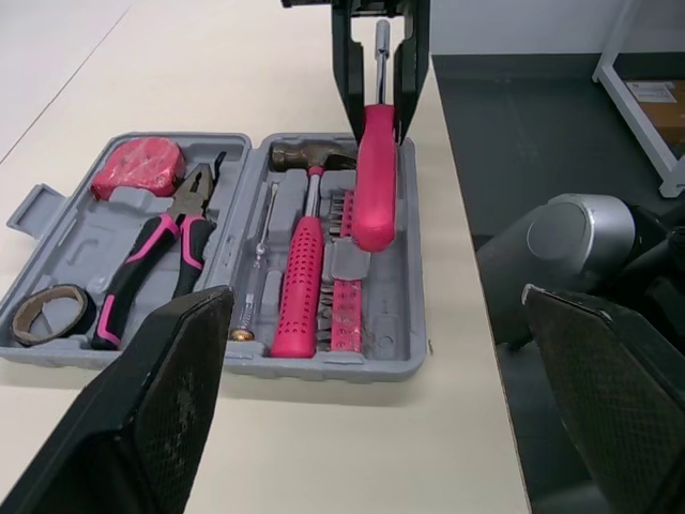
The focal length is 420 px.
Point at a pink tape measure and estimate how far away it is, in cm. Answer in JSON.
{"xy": [137, 165], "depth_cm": 32.4}
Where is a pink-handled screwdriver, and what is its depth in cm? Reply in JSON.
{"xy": [376, 178], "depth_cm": 17.3}
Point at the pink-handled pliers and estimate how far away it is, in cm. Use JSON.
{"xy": [162, 252], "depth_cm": 28.2}
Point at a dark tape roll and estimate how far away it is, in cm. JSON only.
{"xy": [47, 315], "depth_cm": 25.5}
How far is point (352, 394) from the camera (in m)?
0.22
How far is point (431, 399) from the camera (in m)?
0.22
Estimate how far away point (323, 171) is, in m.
0.32
